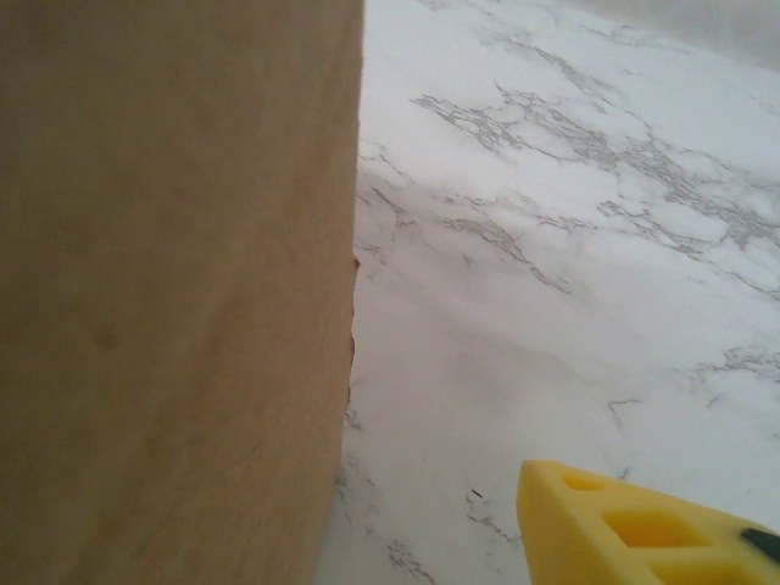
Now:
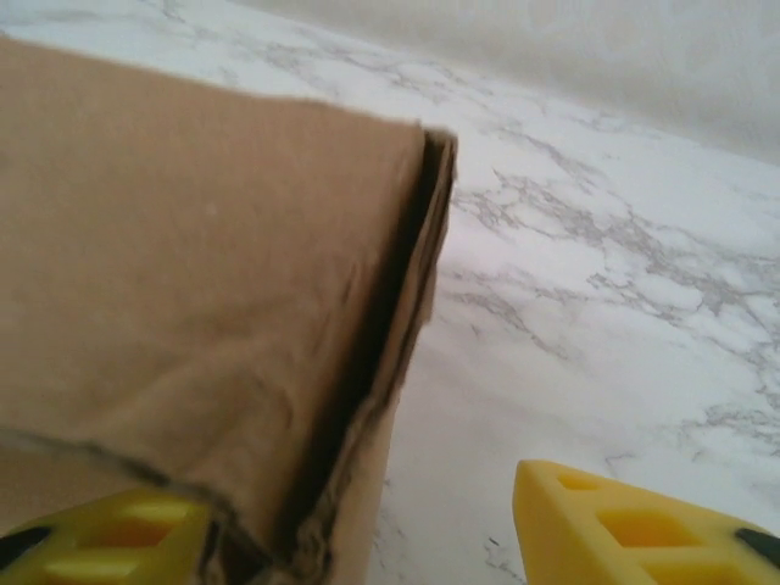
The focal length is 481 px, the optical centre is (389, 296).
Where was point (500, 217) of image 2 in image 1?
[501, 136]
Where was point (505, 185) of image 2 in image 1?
[508, 102]
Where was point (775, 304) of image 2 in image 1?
out of view
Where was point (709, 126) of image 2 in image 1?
[747, 39]
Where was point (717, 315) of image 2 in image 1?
[743, 248]
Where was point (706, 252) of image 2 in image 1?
[734, 180]
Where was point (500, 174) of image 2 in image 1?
[503, 90]
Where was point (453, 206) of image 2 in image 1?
[448, 123]
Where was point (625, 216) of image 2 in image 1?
[644, 138]
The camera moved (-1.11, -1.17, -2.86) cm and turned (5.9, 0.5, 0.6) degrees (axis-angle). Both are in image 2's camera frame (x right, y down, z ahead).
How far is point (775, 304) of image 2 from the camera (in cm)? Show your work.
In image 1: out of view, so can't triangulate
Depth by eye ~ 27.8 cm
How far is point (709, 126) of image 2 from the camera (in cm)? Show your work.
In image 1: (747, 39)
Lens distortion: small
Corrected for the turn = (747, 39) rotated by (-5.9, -0.5, -0.6) degrees = (721, 97)
Disparity in y = 97 - 126 = -29 px
Pixels from centre = 97 - 296 = -199 px
Depth = (focal length * move down - pixels from centre * move ahead) / disparity = (481 * (-1.17) - (-199) * (-2.86)) / (-29) = (-562.77 - 569.14) / (-29) = -1131.91 / (-29) = 39.0 cm
